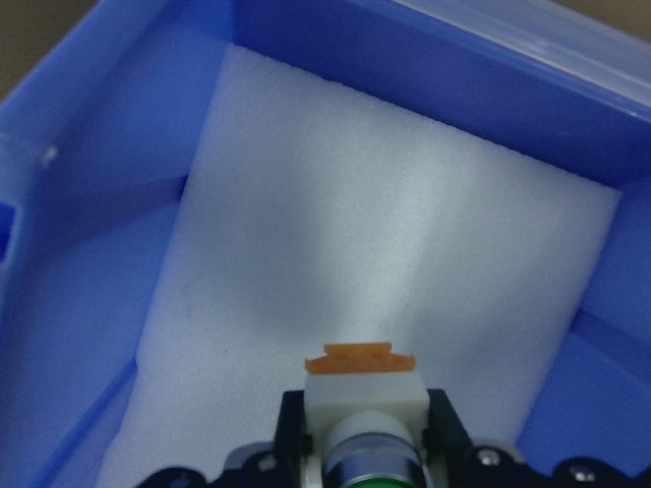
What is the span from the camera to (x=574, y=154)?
20.1 centimetres

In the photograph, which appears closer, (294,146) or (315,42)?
(315,42)

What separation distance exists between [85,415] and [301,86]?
0.524 ft

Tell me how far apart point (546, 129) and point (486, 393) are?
132mm

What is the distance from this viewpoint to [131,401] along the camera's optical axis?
229 millimetres

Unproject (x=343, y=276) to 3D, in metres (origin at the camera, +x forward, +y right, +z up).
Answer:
(0.222, 0.006, -0.015)

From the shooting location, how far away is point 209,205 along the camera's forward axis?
0.213 meters

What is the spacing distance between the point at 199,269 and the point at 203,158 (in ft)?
0.168

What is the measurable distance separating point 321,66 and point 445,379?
16.0cm

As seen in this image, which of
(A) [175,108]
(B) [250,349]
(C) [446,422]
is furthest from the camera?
(B) [250,349]

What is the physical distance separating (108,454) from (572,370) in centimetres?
22.7

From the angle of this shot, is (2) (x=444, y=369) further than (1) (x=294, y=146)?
Yes

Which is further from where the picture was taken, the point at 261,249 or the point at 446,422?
the point at 261,249

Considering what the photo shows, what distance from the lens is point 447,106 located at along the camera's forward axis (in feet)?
0.641

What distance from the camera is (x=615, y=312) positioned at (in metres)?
0.204

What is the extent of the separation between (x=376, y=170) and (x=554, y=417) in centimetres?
14.3

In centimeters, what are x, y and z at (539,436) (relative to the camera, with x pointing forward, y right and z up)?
(22.7, 10.1, -9.3)

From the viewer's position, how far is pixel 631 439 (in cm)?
17.7

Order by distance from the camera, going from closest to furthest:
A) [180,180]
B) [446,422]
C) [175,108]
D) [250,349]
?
[446,422] → [175,108] → [180,180] → [250,349]

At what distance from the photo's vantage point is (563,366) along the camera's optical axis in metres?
0.226

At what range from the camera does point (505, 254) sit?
22.5 cm

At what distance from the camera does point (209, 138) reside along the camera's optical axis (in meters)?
0.207

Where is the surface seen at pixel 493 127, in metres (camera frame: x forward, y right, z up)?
(0.201, 0.070, 0.049)
